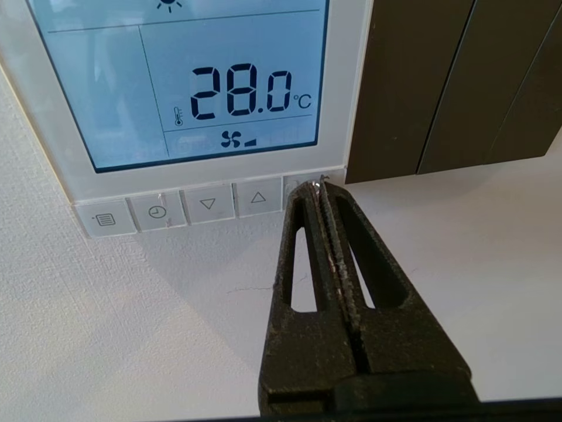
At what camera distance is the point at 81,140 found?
4.03 inches

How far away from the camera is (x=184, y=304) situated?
18.7 centimetres

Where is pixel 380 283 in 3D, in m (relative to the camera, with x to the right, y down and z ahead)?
(0.025, 0.019, 0.098)

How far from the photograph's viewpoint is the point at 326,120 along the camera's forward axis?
11.5cm

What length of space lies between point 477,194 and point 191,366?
182 mm

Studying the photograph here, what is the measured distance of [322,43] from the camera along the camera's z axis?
0.10m

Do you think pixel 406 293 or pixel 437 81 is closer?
pixel 406 293

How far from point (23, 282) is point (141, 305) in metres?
0.05

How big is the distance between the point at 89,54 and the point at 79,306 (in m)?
0.12

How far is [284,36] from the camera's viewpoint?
9.6 centimetres

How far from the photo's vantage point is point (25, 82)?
0.09 m

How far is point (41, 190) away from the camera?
0.13m

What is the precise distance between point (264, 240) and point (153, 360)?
0.10 meters

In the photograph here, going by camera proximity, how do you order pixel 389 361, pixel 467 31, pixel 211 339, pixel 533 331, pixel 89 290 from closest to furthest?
pixel 389 361, pixel 467 31, pixel 89 290, pixel 211 339, pixel 533 331

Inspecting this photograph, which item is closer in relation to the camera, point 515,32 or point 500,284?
point 515,32

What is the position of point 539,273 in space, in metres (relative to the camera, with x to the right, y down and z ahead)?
(0.159, 0.039, 0.239)

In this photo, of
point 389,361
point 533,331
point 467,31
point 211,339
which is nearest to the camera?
point 389,361

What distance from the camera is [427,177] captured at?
0.16m

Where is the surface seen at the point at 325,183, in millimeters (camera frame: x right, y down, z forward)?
(14, -9, 125)

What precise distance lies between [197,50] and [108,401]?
0.22 m

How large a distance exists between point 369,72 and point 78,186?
0.09 metres

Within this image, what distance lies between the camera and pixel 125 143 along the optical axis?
0.349ft

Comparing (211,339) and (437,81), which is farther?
(211,339)
